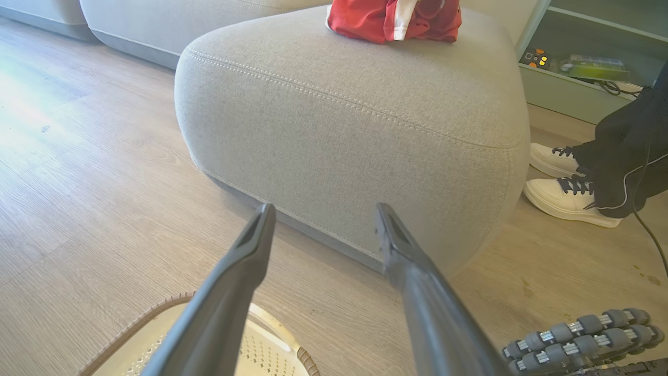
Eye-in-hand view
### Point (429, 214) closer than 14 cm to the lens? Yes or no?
No.

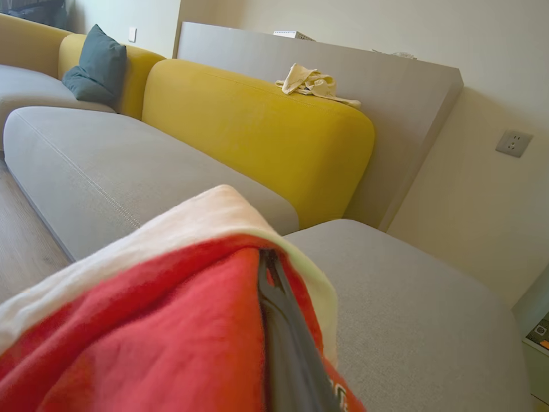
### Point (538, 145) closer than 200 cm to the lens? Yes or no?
Yes.

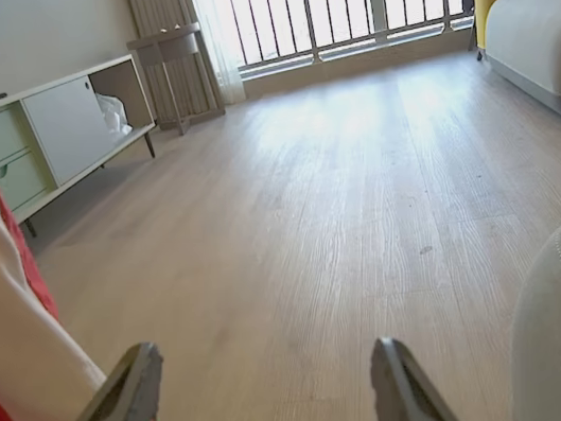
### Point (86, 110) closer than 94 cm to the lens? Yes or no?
No.

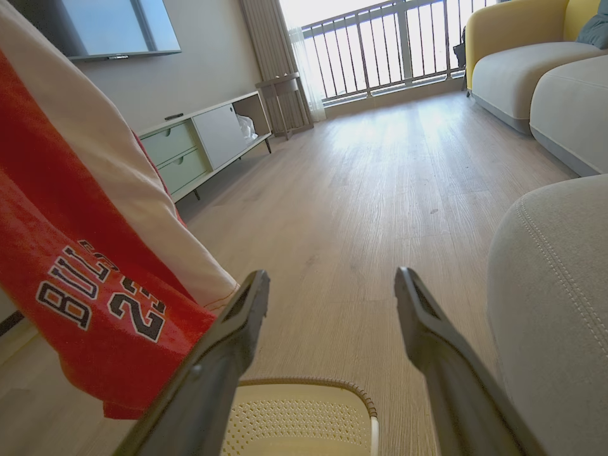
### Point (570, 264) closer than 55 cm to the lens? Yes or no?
Yes.

